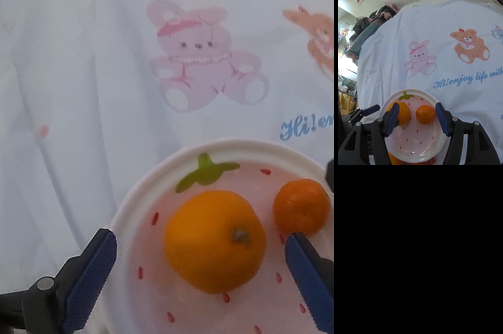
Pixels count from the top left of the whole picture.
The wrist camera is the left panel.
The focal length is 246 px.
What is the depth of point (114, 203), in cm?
16.3
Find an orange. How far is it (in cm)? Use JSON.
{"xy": [214, 241], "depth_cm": 12.3}
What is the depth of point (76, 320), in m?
0.064
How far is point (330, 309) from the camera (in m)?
0.062
